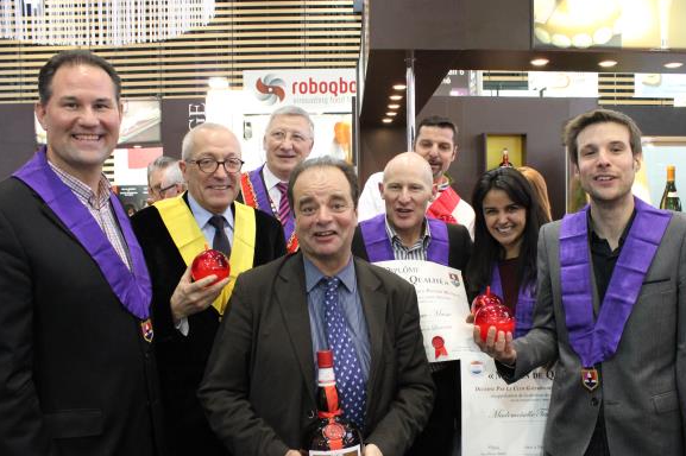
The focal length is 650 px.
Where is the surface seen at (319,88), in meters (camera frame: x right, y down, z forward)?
(-0.34, -2.00, 9.29)

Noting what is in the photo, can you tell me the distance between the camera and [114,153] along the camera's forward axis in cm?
954

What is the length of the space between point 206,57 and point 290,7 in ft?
6.92

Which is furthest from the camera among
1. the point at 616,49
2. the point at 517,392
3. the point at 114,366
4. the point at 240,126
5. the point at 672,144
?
the point at 240,126

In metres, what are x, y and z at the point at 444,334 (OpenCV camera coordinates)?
(0.35, 0.37, 2.24)

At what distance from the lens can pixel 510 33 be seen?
162 inches

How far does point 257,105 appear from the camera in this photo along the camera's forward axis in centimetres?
920

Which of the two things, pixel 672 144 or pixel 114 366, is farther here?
pixel 672 144

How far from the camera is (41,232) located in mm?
1686

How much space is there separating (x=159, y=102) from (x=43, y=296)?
7.63m

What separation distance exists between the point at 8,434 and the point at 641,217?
6.02ft

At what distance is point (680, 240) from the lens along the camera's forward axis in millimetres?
1912

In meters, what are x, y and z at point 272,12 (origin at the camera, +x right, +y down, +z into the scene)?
(-1.48, -4.57, 13.79)

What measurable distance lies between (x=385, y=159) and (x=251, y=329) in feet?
22.1

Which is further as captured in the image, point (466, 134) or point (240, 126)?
point (240, 126)

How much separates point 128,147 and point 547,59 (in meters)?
6.48

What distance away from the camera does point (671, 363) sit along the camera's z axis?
1904 millimetres

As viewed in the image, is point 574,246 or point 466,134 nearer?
point 574,246

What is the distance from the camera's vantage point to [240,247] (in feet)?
7.81

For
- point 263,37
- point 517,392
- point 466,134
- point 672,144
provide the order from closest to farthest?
point 517,392
point 672,144
point 466,134
point 263,37

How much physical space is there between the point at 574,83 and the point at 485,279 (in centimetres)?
598

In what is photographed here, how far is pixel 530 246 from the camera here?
2.40 metres

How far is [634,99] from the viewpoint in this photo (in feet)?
30.6
